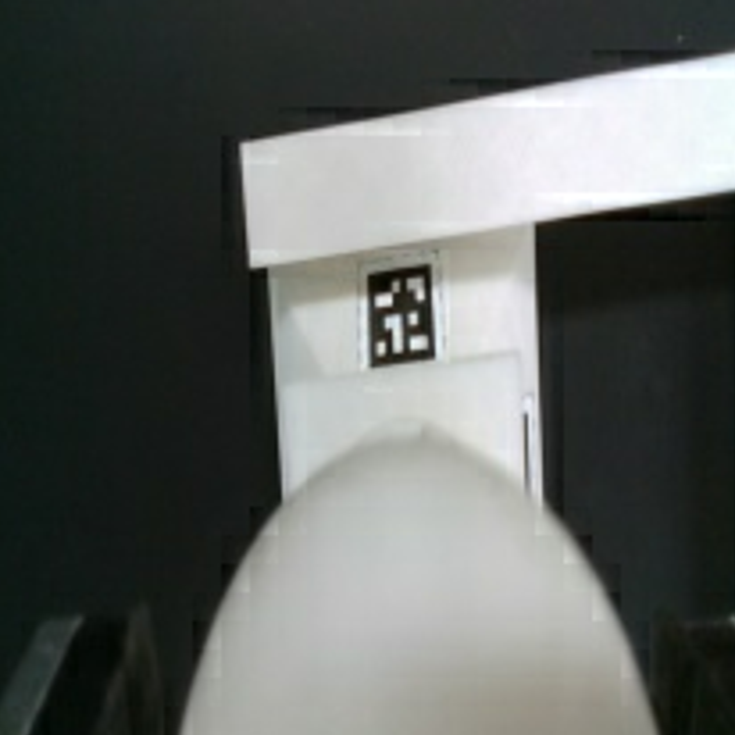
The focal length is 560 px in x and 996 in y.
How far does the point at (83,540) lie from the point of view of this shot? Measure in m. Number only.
0.207

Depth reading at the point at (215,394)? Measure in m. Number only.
0.199

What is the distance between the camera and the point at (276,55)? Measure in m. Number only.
0.188

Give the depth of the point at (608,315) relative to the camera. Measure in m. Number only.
0.185

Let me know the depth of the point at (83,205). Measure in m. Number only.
0.198

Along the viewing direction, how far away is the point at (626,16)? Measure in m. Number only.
0.178

